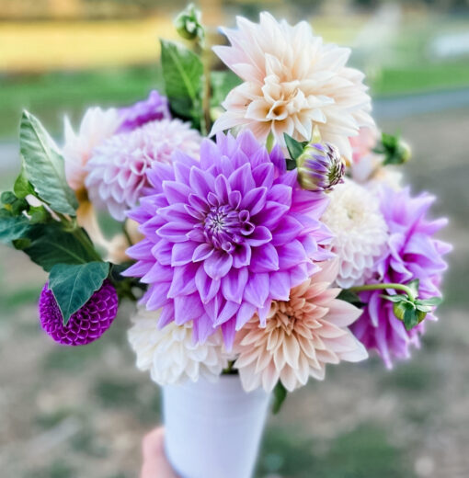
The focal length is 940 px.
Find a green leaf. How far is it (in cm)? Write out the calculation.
Position in the image: (45, 166)
Edges: (23, 112), (71, 215)
Size in the image = sqrt((71 - 23)^2 + (215 - 112)^2) = 114 px
True size: about 10.1 cm
Distance = focal length * true size / size in the image = 940 * 10.1 / 114 = 83.3 cm
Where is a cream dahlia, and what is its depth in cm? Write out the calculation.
Position in the image: (292, 84)
Edges: (215, 47), (371, 124)
Size in the image = sqrt((371 - 215)^2 + (124 - 47)^2) = 174 px
True size: about 14.8 cm
Distance = focal length * true size / size in the image = 940 * 14.8 / 174 = 80.0 cm
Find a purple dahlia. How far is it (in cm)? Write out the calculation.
Position in the image: (226, 234)
Edges: (160, 324), (285, 168)
Size in the image = sqrt((285 - 160)^2 + (324 - 168)^2) = 200 px
True size: about 16.4 cm
Distance = focal length * true size / size in the image = 940 * 16.4 / 200 = 77.1 cm
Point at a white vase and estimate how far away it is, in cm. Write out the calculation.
Position in the image: (213, 427)
Edges: (165, 442), (267, 411)
Size in the image = sqrt((267 - 165)^2 + (442 - 411)^2) = 107 px
True size: about 11.2 cm
Distance = focal length * true size / size in the image = 940 * 11.2 / 107 = 98.4 cm
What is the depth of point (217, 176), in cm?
76.8
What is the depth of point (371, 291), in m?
0.868
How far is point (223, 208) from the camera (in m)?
0.779
